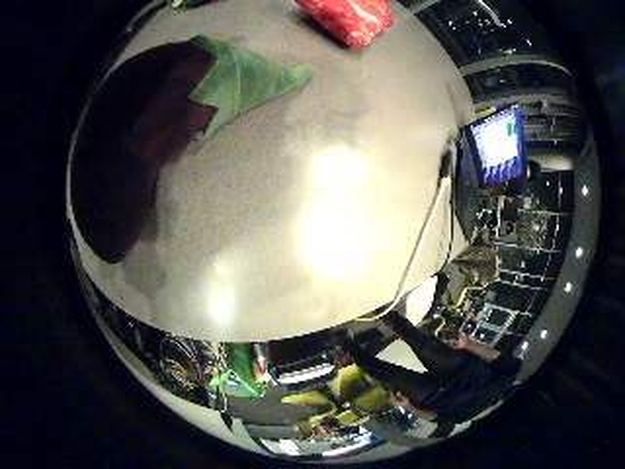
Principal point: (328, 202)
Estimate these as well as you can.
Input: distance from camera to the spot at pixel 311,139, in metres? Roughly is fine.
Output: 0.12 metres
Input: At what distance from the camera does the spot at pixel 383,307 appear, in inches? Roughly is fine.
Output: 42 inches
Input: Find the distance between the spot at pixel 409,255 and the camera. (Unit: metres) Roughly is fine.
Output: 0.20 metres
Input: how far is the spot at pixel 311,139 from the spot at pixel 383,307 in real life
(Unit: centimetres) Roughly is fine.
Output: 149 centimetres
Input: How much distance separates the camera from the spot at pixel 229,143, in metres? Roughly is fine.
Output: 0.09 metres
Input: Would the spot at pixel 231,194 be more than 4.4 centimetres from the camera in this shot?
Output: yep
